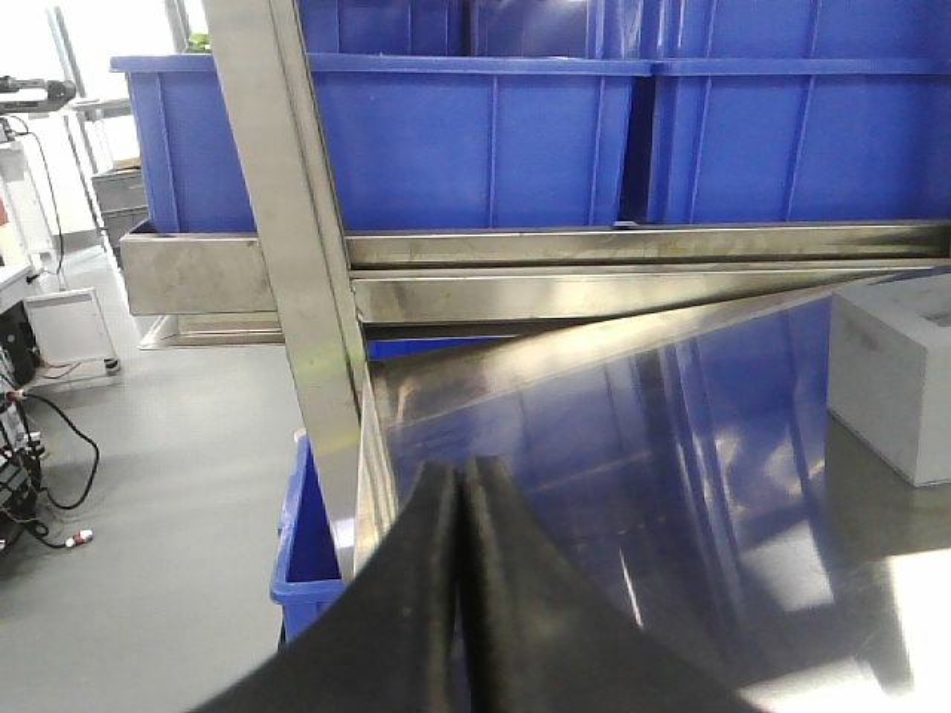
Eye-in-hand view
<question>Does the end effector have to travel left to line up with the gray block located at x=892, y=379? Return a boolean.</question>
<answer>false</answer>
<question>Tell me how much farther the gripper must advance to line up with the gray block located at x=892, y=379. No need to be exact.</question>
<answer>roughly 25 centimeters</answer>
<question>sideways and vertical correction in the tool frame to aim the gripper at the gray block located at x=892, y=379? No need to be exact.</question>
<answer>right: 23 centimeters / down: 10 centimeters</answer>
